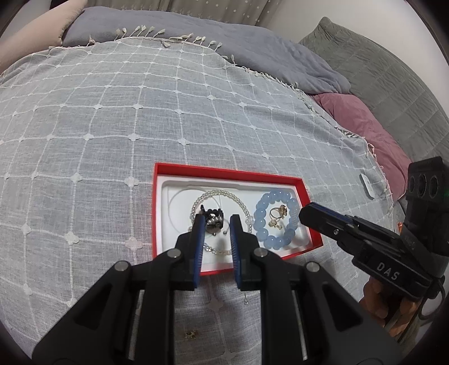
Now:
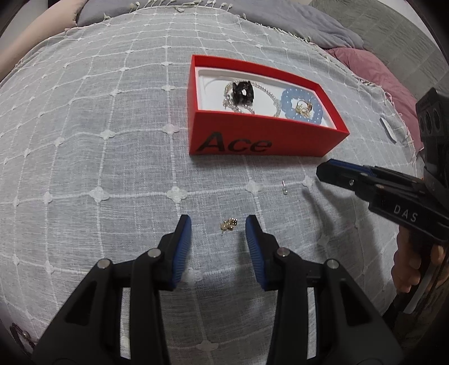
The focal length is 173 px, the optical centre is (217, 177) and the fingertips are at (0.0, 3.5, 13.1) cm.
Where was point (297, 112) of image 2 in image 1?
[270, 226]
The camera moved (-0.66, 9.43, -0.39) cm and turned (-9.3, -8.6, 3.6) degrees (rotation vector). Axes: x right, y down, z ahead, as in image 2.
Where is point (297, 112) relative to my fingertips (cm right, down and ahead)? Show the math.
Same point in image 1: (270, 226)
Lens distortion: too large to triangulate
Estimated depth ≈ 17.0 cm
Right of the camera ≈ 9.0 cm
Down from the camera ≈ -7.2 cm
From the fingertips = (right, down, depth) − fingertips = (9.0, -7.2, 17.0) − (0.0, 3.5, 13.1) = (9.0, -10.7, 3.9) cm
Between the fingers? no
